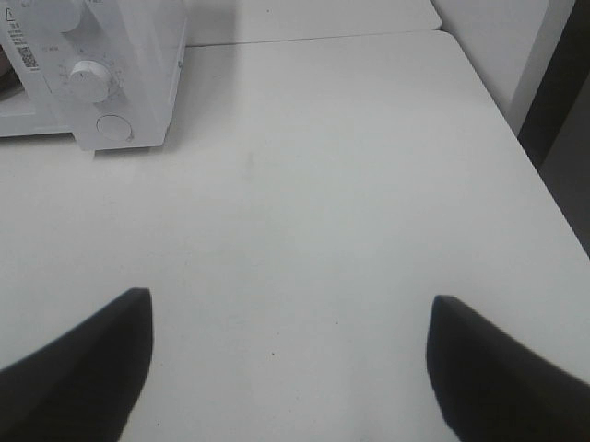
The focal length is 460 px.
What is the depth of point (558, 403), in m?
0.073
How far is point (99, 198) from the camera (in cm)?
49.1
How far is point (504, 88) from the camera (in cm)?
57.3
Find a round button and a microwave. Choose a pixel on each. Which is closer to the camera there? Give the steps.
Round button: at (113, 126), depth ≈ 49.5 cm
Microwave: at (90, 68), depth ≈ 43.4 cm
Compare the depths: 43.4 < 49.5
Closer to the camera: microwave
